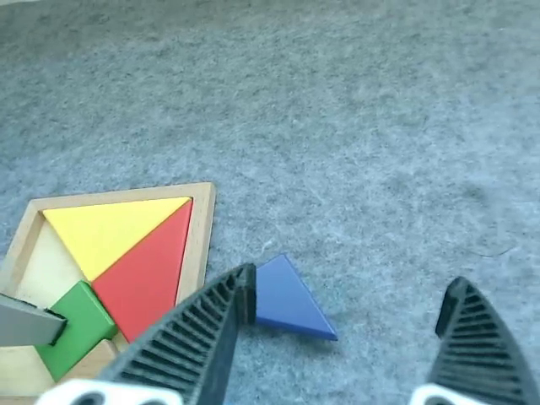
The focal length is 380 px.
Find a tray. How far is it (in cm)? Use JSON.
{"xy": [203, 219], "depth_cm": 20.6}
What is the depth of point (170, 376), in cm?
8.3
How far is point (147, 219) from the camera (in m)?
0.211
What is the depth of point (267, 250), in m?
0.198
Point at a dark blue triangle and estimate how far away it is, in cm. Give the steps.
Position in the image: (287, 299)
Opposite edges: (262, 325), (311, 294)
Size in the image = √((311 - 262)² + (325 - 294)²) = 58 px
True size ≈ 2.6 cm
Depth = focal length × true size / size in the image = 380 × 2.6 / 58 = 17.0 cm
